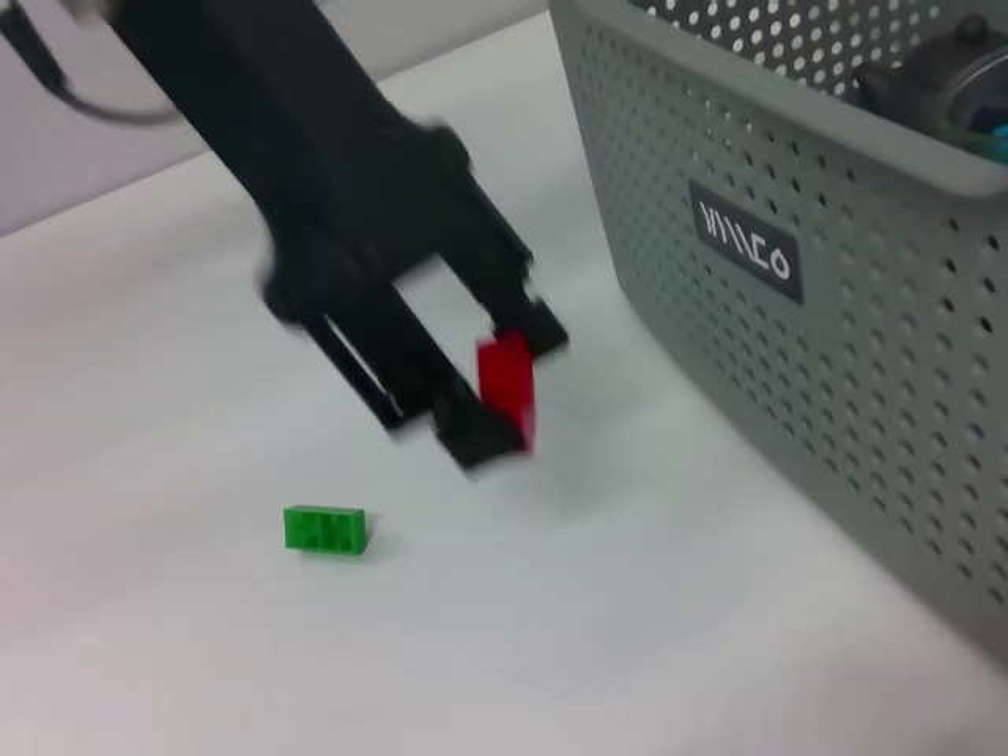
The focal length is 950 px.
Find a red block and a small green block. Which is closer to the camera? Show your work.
Red block: at (501, 358), depth ≈ 31.5 cm
Small green block: at (317, 528), depth ≈ 37.3 cm
Compare the depths: 31.5 < 37.3
Answer: red block
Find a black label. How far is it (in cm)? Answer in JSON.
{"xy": [750, 243], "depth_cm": 27.6}
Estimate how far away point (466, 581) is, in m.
0.346
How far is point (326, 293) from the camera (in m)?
0.278
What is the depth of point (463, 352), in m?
0.451
